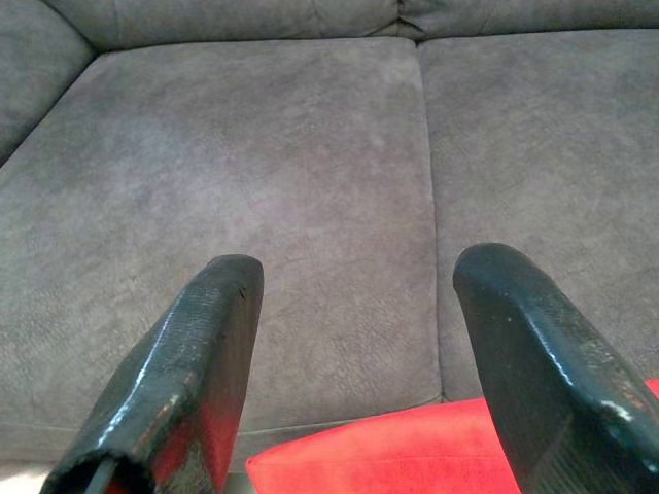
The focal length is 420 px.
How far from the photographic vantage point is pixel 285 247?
1.158 ft

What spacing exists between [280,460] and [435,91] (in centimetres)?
41.3

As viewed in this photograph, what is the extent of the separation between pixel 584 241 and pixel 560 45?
30.3 centimetres

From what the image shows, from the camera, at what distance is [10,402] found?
0.339 m

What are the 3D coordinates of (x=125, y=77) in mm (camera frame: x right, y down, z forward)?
(-265, -215, 527)

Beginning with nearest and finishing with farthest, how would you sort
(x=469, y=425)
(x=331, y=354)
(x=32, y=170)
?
(x=469, y=425) → (x=331, y=354) → (x=32, y=170)

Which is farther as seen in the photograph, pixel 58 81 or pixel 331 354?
pixel 58 81

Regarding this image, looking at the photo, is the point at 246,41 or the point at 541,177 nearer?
the point at 541,177

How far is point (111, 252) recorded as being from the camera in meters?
0.360

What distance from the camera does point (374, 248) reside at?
0.357 meters

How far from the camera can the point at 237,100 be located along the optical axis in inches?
18.31

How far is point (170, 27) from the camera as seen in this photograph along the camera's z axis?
56.5cm

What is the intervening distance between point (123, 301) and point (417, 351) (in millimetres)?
241

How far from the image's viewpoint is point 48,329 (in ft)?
1.115

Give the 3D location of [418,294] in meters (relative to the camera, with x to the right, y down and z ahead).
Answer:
(0.069, 0.039, 0.346)

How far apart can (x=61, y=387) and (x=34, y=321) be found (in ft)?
0.196

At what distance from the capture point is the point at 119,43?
58.5 centimetres

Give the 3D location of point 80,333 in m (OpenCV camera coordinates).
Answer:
(-0.204, 0.070, 0.336)

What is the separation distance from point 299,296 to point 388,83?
11.51 inches

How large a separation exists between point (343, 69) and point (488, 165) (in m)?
0.219

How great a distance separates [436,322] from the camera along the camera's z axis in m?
0.342

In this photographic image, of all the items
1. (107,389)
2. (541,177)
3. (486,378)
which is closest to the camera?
(107,389)

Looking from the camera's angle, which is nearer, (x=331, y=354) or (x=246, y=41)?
(x=331, y=354)
